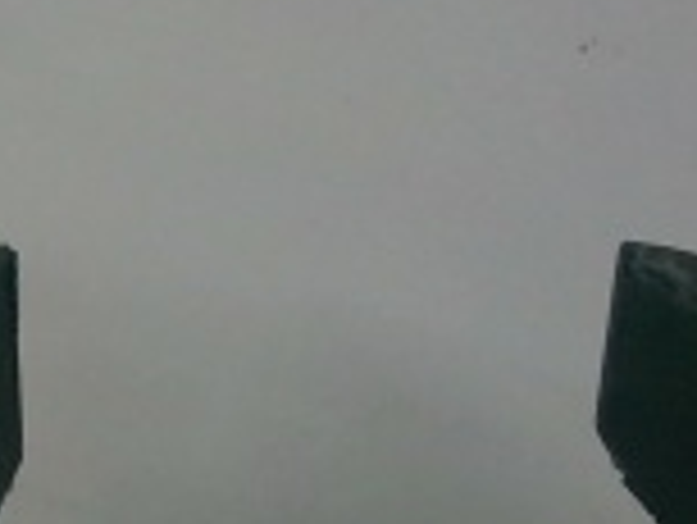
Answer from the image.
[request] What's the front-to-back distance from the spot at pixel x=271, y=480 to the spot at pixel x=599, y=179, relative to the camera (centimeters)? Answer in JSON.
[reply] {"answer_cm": 4.6}
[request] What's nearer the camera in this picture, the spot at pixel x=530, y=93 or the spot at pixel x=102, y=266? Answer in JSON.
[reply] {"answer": "spot at pixel x=102, y=266"}
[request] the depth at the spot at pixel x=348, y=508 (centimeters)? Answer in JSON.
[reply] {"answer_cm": 16.5}
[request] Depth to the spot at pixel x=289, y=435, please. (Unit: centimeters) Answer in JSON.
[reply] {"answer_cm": 17.1}
